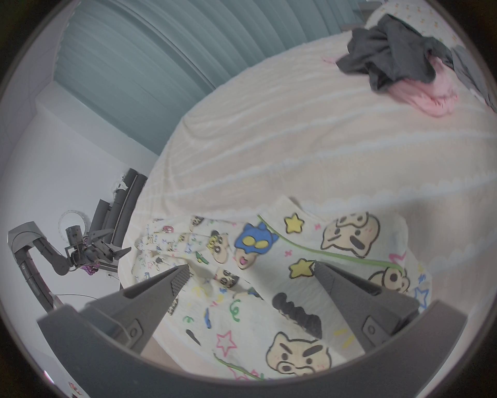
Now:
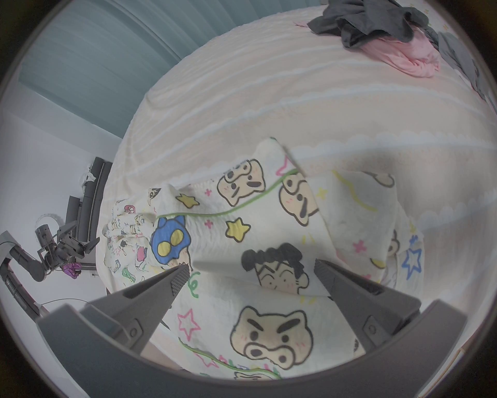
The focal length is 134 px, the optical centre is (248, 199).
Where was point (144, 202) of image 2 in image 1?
[184, 227]
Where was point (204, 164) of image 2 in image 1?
[248, 204]
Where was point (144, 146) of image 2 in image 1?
[184, 172]
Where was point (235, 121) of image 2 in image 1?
[277, 167]
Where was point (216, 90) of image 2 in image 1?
[255, 130]
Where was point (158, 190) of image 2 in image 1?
[202, 219]
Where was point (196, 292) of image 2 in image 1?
[237, 317]
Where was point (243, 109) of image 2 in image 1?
[284, 156]
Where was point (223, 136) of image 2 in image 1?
[266, 180]
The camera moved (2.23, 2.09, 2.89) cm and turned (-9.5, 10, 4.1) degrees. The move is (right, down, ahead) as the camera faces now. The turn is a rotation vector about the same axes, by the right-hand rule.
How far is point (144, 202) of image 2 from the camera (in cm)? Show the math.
Match in image 1: (184, 227)
Lens distortion: too large to triangulate
Estimated depth ≈ 20.6 cm
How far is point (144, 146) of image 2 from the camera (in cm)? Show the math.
Match in image 1: (184, 172)
Lens distortion: too large to triangulate
Estimated depth ≈ 31.6 cm
